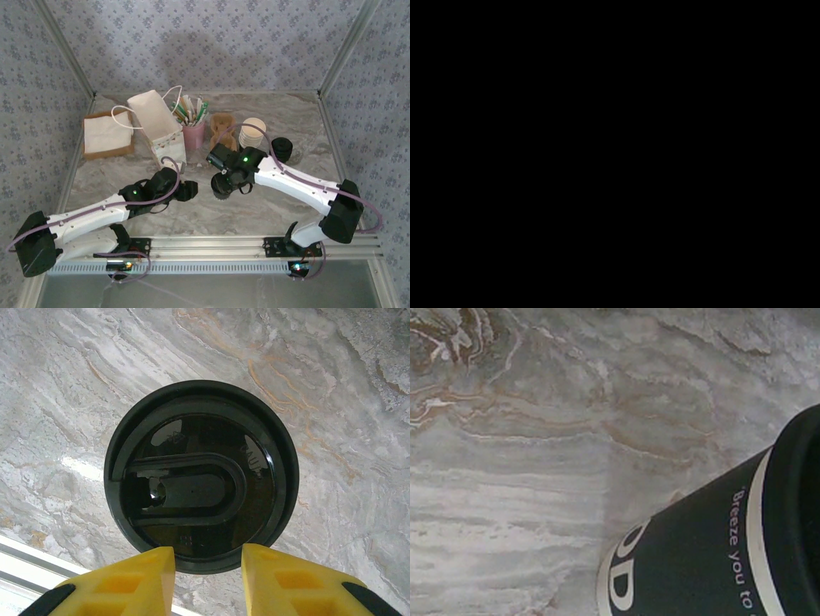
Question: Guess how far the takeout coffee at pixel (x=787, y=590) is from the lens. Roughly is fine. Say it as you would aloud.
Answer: Fourteen centimetres

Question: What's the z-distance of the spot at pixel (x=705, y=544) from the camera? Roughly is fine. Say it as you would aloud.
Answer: Seventeen centimetres

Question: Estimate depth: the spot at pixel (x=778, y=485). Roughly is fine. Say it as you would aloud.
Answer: Fifteen centimetres

